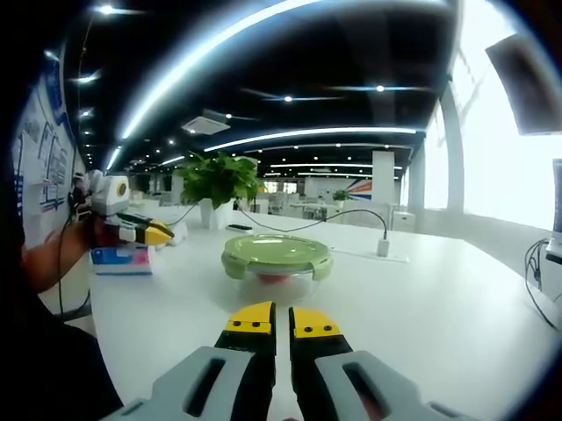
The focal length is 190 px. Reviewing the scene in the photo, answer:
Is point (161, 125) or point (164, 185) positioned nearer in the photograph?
point (161, 125)

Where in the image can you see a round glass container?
(276, 263)

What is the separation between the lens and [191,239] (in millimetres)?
529

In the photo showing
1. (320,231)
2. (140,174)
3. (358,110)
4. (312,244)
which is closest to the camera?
(312,244)

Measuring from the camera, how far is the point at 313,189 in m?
5.19

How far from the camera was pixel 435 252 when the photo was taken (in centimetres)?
52.7

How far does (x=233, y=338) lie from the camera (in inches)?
2.56

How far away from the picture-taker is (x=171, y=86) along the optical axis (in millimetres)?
2248

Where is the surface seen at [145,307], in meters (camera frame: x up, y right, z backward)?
(-0.125, -0.197, -0.170)

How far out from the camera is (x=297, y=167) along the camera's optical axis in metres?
5.18

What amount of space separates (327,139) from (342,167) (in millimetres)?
955

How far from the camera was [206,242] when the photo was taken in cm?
51.9

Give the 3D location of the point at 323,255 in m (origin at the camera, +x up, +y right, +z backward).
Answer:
(-0.056, 0.046, -0.252)

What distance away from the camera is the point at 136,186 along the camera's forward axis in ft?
15.15

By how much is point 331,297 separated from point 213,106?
4.22 m

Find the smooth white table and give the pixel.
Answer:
(439, 307)

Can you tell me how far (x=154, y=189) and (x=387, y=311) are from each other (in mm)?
6598

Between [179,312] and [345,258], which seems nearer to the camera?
[179,312]

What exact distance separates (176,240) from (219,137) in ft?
16.52
